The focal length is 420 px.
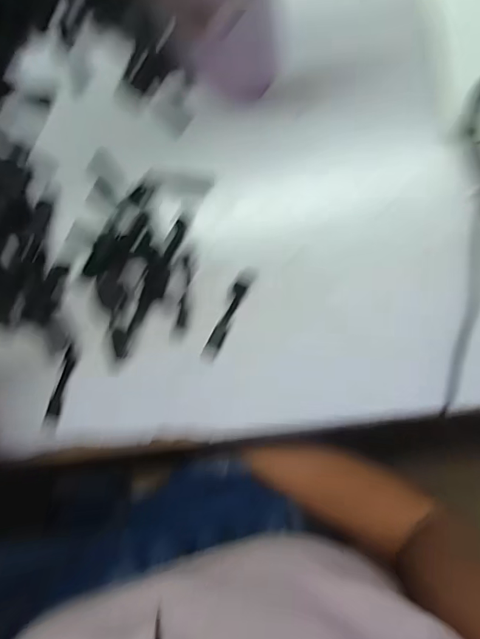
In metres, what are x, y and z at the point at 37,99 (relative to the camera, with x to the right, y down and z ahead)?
(-0.137, -0.150, 0.287)

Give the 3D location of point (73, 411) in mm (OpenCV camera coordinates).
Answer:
(-111, 61, 291)

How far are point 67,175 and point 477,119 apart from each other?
261 millimetres

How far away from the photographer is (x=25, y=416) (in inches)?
11.46

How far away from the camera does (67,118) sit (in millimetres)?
285

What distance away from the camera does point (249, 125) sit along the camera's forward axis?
272 millimetres

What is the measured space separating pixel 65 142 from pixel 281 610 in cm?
30.8

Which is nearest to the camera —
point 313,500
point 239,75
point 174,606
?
point 174,606

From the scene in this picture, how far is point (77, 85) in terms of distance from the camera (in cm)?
28.3

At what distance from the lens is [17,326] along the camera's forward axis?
29.1 centimetres

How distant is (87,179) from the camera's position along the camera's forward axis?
0.921 ft

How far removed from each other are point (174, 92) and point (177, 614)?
0.31m

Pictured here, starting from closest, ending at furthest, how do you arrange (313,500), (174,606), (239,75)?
(174,606) < (239,75) < (313,500)

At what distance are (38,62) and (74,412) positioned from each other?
9.35 inches

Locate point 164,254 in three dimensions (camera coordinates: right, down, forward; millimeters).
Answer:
(-48, -42, 274)

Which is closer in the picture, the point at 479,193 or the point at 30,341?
the point at 479,193

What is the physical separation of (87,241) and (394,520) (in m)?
0.32

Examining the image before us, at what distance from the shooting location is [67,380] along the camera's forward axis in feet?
0.95

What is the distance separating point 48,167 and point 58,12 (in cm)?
10.6

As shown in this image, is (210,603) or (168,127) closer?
(210,603)

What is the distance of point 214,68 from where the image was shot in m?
0.27

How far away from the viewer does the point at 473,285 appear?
248mm
